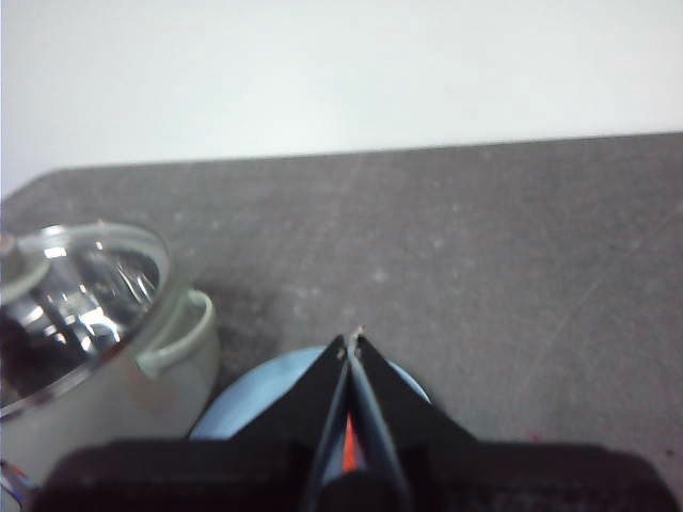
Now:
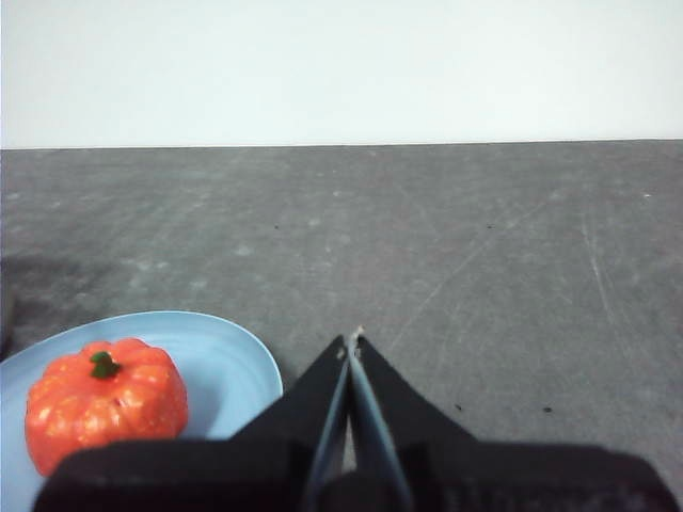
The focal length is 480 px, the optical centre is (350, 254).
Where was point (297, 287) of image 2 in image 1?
[433, 316]
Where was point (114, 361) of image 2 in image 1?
hidden
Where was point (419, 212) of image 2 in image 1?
[540, 230]
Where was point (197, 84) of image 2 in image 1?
[318, 98]
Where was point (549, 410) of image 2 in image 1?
[671, 453]
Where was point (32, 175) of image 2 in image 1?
[187, 192]
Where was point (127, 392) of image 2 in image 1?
hidden
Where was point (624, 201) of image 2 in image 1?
out of view
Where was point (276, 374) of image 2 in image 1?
hidden
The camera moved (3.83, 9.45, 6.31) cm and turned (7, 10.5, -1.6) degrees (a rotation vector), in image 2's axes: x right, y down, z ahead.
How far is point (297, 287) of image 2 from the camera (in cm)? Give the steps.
Same point in image 1: (433, 316)
Lens distortion: small
With the camera's turn undone = (433, 316) rotated by (-7, -10.5, 1.6) degrees = (342, 377)
Parallax in y = 377 - 287 = 90 px
Pixels from centre = 377 - 254 = 123 px
Depth = (focal length * move down - pixels from centre * move ahead) / parallax = (480 * 9.45 - 123 * 6.31) / 90 = (4536 - 776.13) / 90 = 3759.87 / 90 = 41.8 cm
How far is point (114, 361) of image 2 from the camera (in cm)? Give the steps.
Same point in image 1: hidden, so can't triangulate
Depth ≈ 26.0 cm
